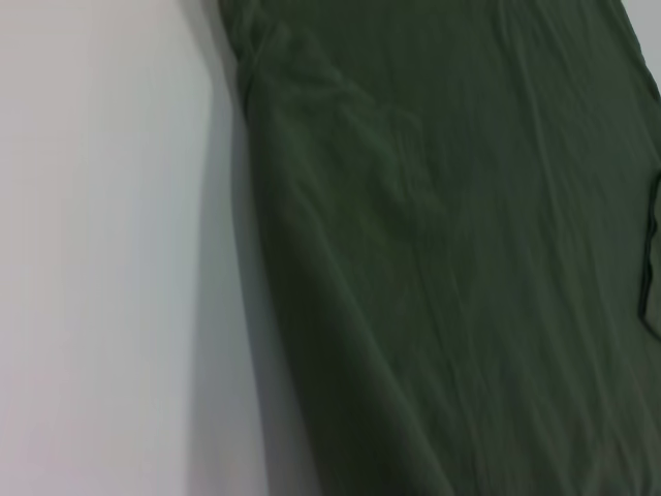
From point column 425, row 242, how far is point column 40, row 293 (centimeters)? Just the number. 16.7
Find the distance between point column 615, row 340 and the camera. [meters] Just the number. 0.371
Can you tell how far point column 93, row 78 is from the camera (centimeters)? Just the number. 21.6
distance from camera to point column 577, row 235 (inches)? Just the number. 15.4
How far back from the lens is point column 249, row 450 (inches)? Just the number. 7.9
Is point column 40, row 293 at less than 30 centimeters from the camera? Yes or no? yes
